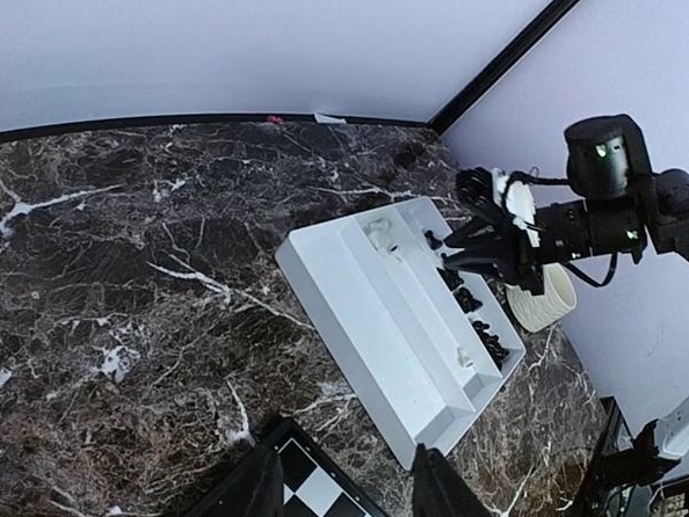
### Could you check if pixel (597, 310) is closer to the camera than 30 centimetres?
no

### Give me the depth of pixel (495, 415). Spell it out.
forty-six centimetres

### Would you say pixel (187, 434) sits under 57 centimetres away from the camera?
yes

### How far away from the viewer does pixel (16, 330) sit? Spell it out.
twenty-two centimetres

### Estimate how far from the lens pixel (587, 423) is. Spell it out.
fifty-eight centimetres

